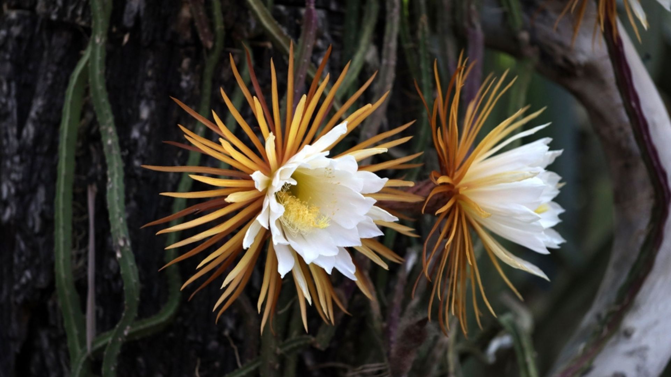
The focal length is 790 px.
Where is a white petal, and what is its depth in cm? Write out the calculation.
Location: (512, 139)
Endpoints: (478, 157), (548, 123)
Apparent span = sqrt((548 - 478)^2 + (157 - 123)^2) = 78 px
Actual span ≈ 8.3 cm
Distance = focal length * actual span / apparent span = 790 * 8.3 / 78 = 84.1 cm
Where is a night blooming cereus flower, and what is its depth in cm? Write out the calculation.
Location: (290, 197)
Endpoints: (218, 317), (347, 66)
Apparent span = sqrt((347 - 218)^2 + (317 - 66)^2) = 282 px
Actual span ≈ 26.5 cm
Distance = focal length * actual span / apparent span = 790 * 26.5 / 282 = 74.2 cm
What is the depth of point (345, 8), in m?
1.020
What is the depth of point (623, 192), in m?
1.186
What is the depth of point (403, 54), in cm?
106.6
